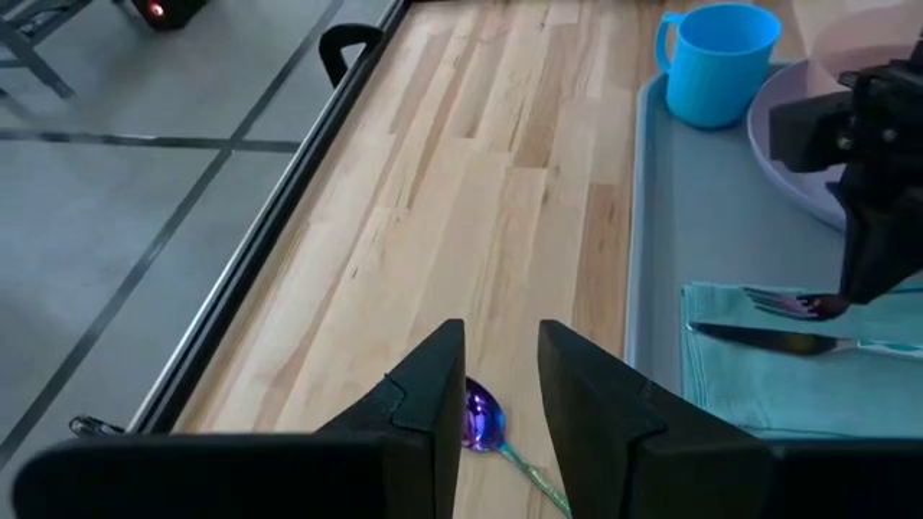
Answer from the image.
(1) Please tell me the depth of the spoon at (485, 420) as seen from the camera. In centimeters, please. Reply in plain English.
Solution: I'd estimate 33.6 centimetres.
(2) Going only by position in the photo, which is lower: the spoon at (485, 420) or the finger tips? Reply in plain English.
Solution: In the photo, the spoon at (485, 420) appears lower than the finger tips.
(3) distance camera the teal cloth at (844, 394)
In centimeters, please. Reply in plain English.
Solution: Approximately 30.9 centimetres.
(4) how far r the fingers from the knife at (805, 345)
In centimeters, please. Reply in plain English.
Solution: Roughly 32.6 centimetres.
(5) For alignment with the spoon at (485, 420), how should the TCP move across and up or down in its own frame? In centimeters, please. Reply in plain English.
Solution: The alignment correction needed for the spoon at (485, 420) in the end effector's frame is 0.4 centimetres right and 16.5 centimetres down.
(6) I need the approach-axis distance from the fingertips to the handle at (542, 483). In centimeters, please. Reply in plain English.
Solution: Something like 15.1 centimetres.
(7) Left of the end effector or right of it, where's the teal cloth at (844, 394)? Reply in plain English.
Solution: Looks like right.
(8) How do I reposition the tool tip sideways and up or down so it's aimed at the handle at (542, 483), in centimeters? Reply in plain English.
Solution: Move the gripper 4.3 centimetres right and 19.5 centimetres down.
